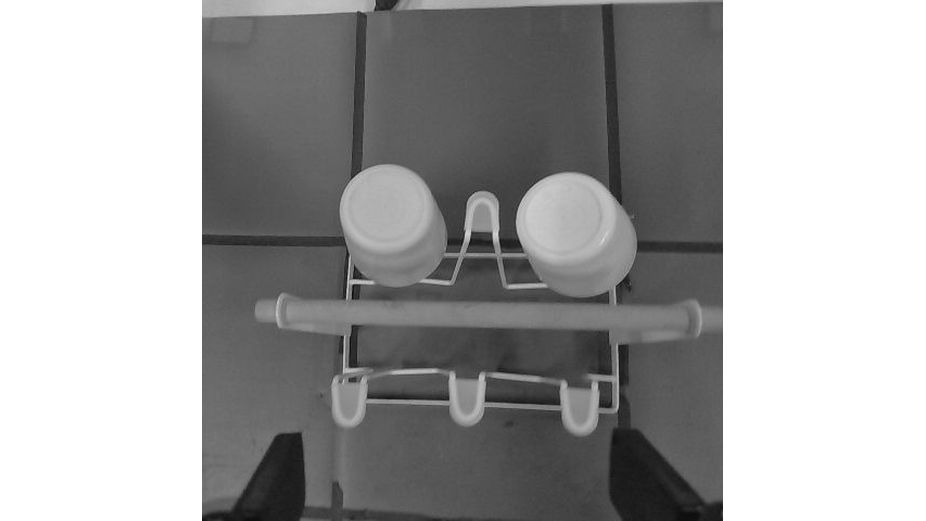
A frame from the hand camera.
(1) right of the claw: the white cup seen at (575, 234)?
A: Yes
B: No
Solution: A: Yes
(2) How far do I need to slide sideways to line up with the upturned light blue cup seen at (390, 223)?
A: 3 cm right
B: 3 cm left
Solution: B: 3 cm left
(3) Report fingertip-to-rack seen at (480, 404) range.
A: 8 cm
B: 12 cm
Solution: B: 12 cm
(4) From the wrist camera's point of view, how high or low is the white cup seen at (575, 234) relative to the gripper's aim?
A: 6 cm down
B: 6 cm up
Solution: B: 6 cm up
